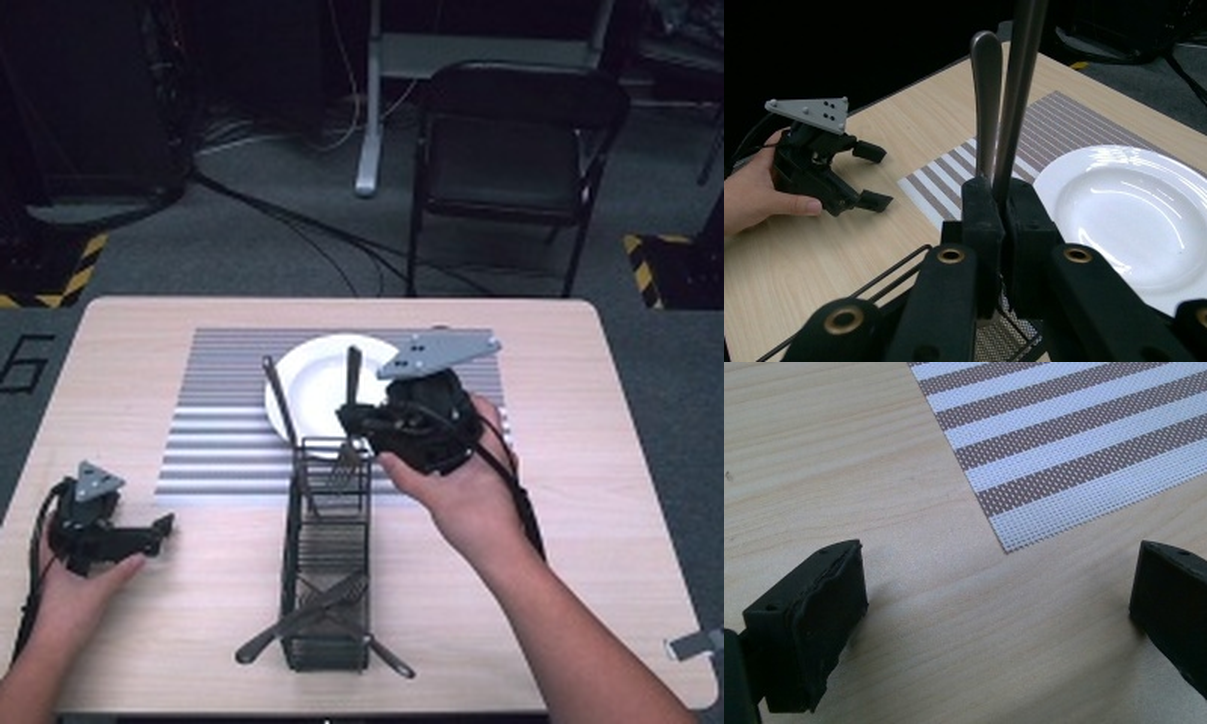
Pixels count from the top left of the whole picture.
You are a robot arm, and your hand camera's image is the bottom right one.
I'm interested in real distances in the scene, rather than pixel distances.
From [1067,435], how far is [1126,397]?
0.038m

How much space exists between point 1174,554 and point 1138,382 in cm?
11.3

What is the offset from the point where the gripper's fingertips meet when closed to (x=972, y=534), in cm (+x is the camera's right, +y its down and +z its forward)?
(-0.9, -1.0, 0.1)

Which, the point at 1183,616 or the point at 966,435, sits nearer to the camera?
the point at 1183,616

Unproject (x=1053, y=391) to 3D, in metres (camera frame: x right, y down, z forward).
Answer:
(0.040, -0.069, 0.147)

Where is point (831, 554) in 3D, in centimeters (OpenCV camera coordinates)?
(-3.3, 0.3, 8.1)

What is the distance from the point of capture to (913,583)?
0.349 feet

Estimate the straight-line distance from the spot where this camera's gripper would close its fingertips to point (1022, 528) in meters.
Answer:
0.015

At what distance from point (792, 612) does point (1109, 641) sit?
85mm

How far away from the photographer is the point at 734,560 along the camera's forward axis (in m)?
0.111

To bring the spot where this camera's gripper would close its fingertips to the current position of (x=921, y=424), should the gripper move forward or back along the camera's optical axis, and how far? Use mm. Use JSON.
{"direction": "forward", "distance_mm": 25}

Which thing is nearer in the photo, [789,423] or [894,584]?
[894,584]

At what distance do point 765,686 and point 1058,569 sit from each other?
0.084 m

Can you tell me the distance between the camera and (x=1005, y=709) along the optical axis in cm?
8.9

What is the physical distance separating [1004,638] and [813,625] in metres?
0.054

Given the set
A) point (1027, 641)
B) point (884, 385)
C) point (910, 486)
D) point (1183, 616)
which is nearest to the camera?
point (1183, 616)

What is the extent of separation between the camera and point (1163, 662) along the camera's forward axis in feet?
0.308

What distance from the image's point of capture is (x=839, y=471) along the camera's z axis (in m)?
0.128

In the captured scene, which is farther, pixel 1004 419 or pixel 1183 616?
pixel 1004 419

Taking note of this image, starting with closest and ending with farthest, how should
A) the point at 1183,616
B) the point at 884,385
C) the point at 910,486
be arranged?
1. the point at 1183,616
2. the point at 910,486
3. the point at 884,385

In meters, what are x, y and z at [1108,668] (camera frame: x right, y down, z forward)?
(0.041, 0.036, 0.093)

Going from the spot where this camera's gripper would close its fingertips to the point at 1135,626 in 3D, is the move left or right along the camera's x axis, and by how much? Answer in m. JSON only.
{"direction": "right", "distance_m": 0.040}

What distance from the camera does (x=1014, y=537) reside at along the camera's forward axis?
113 millimetres

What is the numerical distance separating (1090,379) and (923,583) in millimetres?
122

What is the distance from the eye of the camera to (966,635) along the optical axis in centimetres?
9.9

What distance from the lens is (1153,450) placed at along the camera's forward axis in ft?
0.427

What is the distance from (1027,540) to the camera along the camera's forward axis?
112mm
